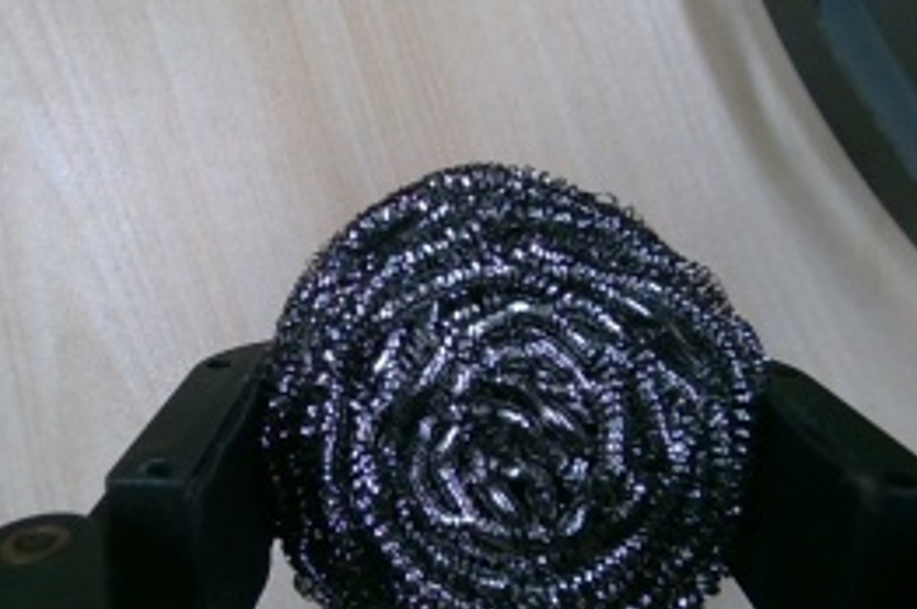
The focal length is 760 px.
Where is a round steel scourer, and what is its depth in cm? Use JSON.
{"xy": [516, 369], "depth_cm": 6.6}
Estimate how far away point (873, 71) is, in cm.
14.7
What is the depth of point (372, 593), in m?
0.073
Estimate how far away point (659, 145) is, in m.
0.163
